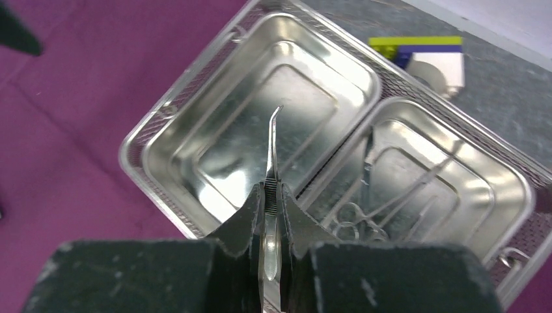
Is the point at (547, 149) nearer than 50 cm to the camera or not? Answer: yep
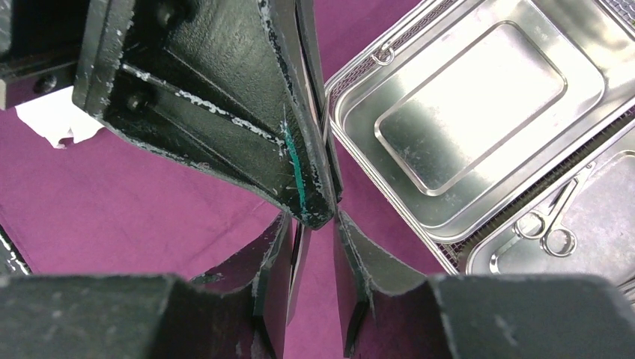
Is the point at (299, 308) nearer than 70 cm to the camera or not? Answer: yep
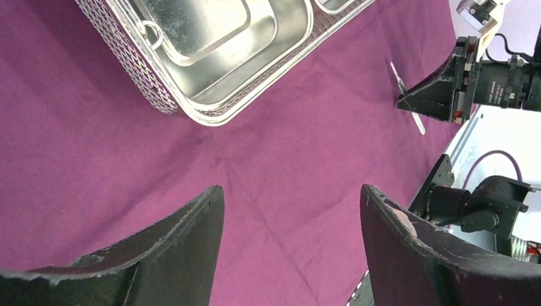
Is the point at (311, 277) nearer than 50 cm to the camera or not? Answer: yep
